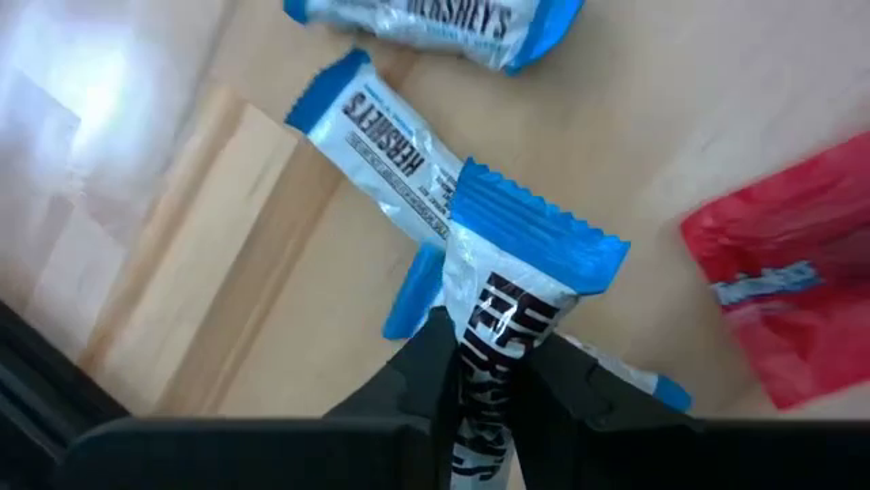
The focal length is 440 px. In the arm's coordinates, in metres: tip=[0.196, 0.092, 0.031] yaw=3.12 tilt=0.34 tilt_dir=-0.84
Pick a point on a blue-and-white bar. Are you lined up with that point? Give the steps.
Blue-and-white bar: at (506, 309)
Where the gripper would land: (479, 326)
Offset right in the picture ≈ 0.010 m
Offset up in the picture ≈ 0.012 m
Picture right, in the arm's axes = (cos(yaw), sin(yaw)) = (cos(3.12), sin(3.12)) = (-1.000, 0.022)
Picture up, in the arm's axes = (-sin(yaw), cos(yaw)) = (-0.022, -1.000)
Move = offset right × picture right + offset up × picture up = 0.010 × (-1.000, 0.022) + 0.012 × (-0.022, -1.000) = (-0.010, -0.012) m
New position = tip + move = (0.196, 0.092) + (-0.010, -0.012) = (0.186, 0.080) m
Distance to move = √((-0.010)² + (-0.012)²) = 0.016 m
Lined up (within 0.02 m)? 0.016 < 0.02, so yes
